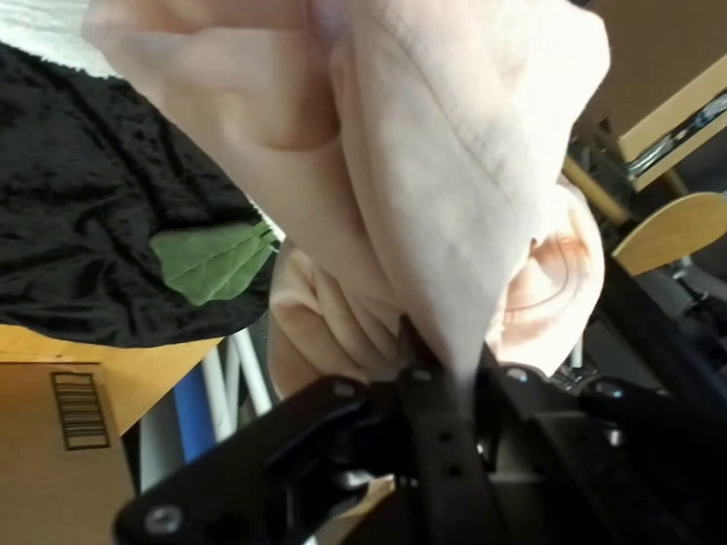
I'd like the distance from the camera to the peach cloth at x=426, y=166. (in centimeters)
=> around 13.7 cm
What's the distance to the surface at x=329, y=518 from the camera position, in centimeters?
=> around 11.5 cm
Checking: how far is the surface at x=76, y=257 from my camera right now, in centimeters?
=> around 39.3 cm
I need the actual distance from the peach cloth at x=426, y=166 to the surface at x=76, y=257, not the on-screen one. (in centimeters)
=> around 34.0 cm
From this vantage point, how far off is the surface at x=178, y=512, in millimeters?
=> around 84 mm
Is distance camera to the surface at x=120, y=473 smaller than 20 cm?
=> no
